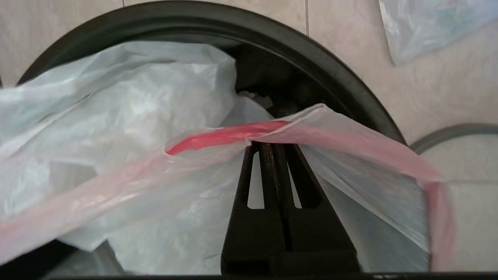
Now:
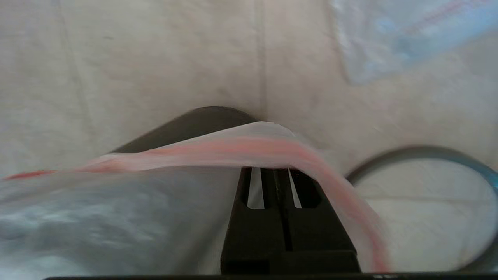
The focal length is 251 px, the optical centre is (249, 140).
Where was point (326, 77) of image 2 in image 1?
[370, 60]
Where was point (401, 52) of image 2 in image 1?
[446, 23]
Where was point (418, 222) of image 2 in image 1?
[477, 209]
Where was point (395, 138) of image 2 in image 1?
[443, 117]
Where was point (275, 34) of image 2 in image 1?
[321, 23]
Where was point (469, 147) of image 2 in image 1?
out of view
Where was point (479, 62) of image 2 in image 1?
out of view
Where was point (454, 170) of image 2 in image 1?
out of view
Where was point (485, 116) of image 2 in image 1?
out of view
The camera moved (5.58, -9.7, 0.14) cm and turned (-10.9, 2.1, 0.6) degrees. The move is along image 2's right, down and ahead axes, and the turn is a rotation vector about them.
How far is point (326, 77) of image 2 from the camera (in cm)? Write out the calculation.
Match in image 1: (370, 60)
Lens distortion: small
Corrected for the turn = (370, 60) rotated by (10.9, -2.1, -0.6) degrees = (367, 4)
Parallax in y = 4 - 77 = -73 px
Pixels from centre = 4 - 140 = -136 px
Depth = (focal length * move down - pixels from centre * move ahead) / parallax = (251 * (-9.7) - (-136) * 0.14) / (-73) = (-2434.7 - (-19.04)) / (-73) = -2415.66 / (-73) = 33.1 cm
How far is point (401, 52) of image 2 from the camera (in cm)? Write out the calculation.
Match in image 1: (446, 23)
Lens distortion: small
Corrected for the turn = (446, 23) rotated by (10.9, -2.1, -0.6) degrees = (452, -39)
Parallax in y = -39 - 52 = -91 px
Pixels from centre = -39 - 140 = -179 px
Depth = (focal length * move down - pixels from centre * move ahead) / parallax = (251 * (-9.7) - (-179) * 0.14) / (-91) = (-2434.7 - (-25.06)) / (-91) = -2409.64 / (-91) = 26.5 cm
